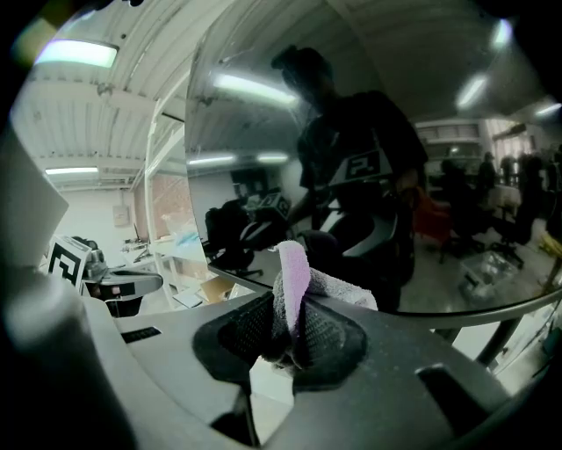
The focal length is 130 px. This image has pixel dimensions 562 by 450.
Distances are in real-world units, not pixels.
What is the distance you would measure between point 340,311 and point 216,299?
0.59 m

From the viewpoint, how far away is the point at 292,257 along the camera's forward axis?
92 millimetres

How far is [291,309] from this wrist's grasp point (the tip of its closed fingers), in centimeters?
2.8

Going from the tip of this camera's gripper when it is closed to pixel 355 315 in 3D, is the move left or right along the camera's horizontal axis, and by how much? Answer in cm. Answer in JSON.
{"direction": "right", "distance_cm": 4.8}

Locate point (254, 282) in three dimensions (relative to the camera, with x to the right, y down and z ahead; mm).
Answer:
(-42, 87, 187)

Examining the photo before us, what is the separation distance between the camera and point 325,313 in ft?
0.23

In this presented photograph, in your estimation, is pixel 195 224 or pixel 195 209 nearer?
pixel 195 209

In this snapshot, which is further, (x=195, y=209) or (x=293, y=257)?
(x=195, y=209)

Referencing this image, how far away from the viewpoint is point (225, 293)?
0.52m

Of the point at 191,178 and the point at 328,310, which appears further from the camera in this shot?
the point at 191,178

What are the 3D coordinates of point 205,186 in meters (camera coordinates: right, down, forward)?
(-0.127, -0.062, 0.199)

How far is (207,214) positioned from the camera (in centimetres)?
21.4

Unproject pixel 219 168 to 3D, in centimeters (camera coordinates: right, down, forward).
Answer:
(-9.1, -8.1, 17.5)

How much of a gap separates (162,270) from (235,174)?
884 mm

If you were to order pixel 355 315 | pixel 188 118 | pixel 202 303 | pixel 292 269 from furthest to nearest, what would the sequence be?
pixel 202 303 > pixel 188 118 > pixel 292 269 > pixel 355 315

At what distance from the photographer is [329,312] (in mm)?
68

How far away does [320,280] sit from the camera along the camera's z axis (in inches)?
3.75

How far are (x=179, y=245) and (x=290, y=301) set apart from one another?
19.21 inches

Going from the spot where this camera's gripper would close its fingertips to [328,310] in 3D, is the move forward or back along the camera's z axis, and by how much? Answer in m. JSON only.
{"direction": "back", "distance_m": 0.037}

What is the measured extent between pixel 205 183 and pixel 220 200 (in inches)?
1.89

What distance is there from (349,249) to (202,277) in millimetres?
2006

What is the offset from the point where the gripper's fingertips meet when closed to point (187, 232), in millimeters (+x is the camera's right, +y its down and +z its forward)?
(-328, -24, 304)

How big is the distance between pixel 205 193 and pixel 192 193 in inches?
2.01

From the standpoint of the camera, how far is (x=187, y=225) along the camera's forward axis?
438 millimetres

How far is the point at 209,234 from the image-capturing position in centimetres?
22.4

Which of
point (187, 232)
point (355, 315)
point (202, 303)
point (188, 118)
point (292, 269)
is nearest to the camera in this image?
point (355, 315)

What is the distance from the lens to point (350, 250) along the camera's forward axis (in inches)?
4.86
